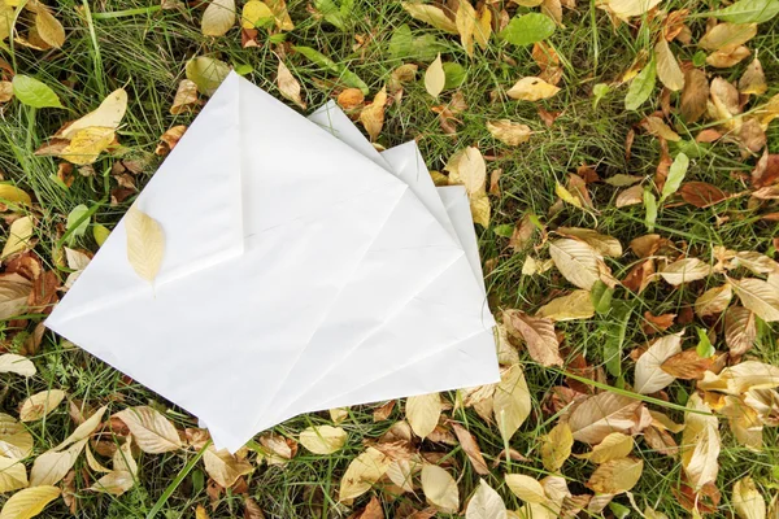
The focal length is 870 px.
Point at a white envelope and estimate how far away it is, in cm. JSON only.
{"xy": [252, 261], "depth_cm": 61.2}
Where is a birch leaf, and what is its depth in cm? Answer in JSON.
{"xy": [144, 243], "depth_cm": 60.9}
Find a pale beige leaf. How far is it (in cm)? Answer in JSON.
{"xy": [700, 443], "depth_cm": 64.7}
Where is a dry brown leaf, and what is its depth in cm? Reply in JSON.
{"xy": [603, 417], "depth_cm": 65.5}
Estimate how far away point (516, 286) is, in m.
0.679
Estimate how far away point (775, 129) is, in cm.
67.3
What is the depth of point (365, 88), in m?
0.675
